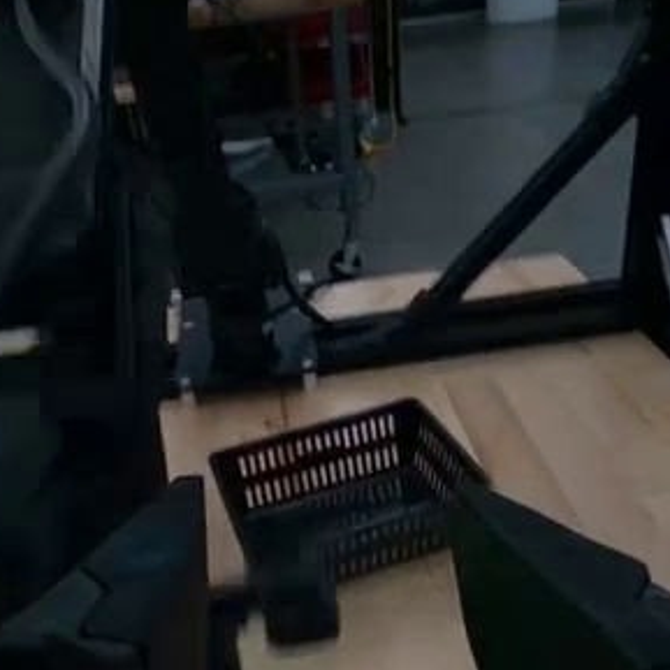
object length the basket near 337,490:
17.0 cm.
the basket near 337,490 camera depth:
54.0 cm.
